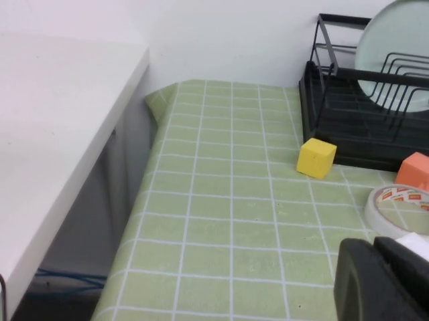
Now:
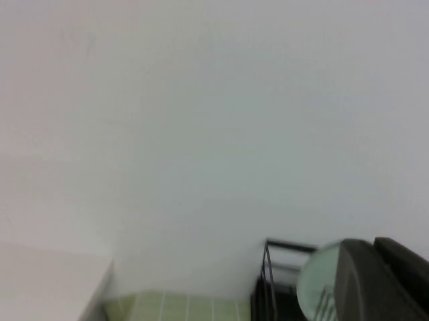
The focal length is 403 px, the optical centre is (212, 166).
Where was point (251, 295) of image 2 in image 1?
[299, 81]
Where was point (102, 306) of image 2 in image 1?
[144, 100]
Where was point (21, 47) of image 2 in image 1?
out of view
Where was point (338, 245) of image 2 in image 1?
[408, 1]
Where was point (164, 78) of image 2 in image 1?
out of view
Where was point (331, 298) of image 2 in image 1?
[393, 67]
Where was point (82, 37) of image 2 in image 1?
out of view
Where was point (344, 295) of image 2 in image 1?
on the gripper
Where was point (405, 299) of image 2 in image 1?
on the gripper
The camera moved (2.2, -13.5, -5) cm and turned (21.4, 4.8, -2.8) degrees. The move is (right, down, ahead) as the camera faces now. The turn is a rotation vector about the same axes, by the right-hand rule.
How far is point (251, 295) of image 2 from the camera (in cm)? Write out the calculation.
In image 1: (299, 81)
Lens distortion: small
Corrected for the turn = (299, 81) rotated by (-21.4, -4.8, 2.8) degrees = (264, 237)
Parallax in y = 237 - 295 = -58 px
Pixels from centre = 237 - 166 = 71 px
Depth = (focal length * move down - pixels from centre * move ahead) / parallax = (403 * (-13.5) - 71 * (-5)) / (-58) = (-5440.5 - (-355)) / (-58) = -5085.5 / (-58) = 87.7 cm
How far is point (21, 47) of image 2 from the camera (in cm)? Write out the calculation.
In image 1: out of view, so can't triangulate
Depth by eye ~ 73.3 cm
